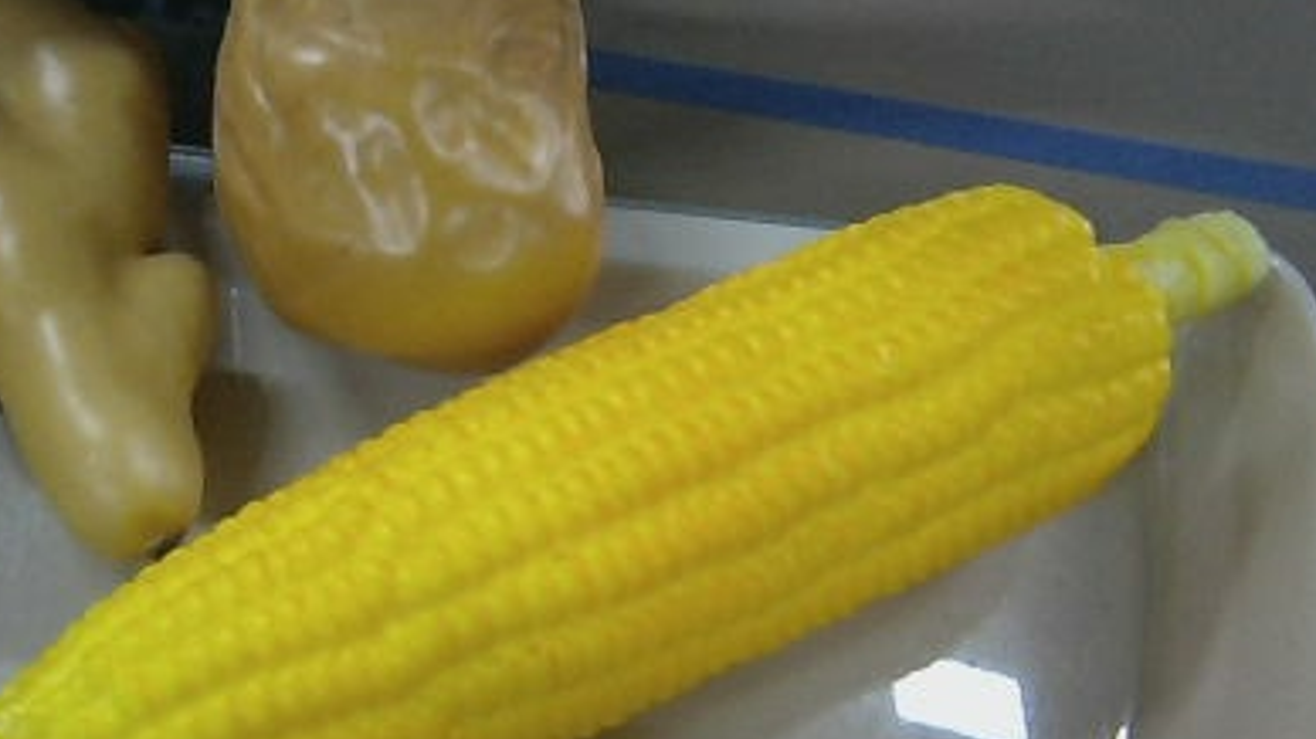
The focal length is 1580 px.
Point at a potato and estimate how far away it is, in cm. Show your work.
Location: (405, 96)
Edges: (215, 106), (588, 106)
Apparent size = 588 - 215 = 373 px
Actual size ≈ 5.0 cm
Depth = focal length × actual size / apparent size = 1580 × 5.0 / 373 = 21.2 cm
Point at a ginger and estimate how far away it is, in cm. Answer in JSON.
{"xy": [32, 235], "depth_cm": 21.8}
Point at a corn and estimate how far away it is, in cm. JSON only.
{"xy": [574, 561], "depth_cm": 18.7}
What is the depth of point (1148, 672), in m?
0.23
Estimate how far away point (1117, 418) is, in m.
0.21
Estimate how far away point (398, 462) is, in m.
0.20
